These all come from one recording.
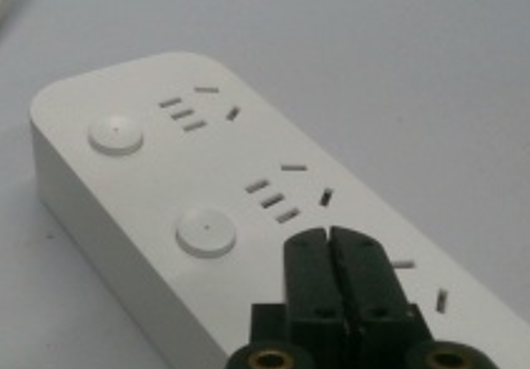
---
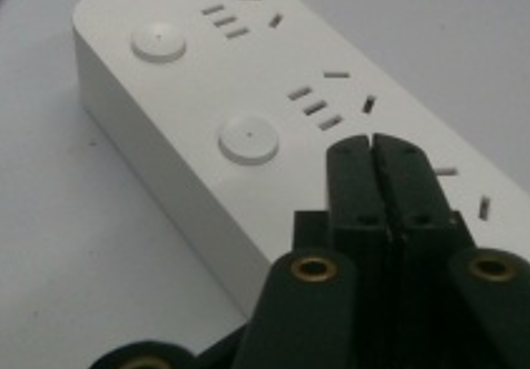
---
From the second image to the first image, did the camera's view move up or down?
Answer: Up
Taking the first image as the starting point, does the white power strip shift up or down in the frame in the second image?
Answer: Up
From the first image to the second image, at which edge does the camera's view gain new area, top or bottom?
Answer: Bottom
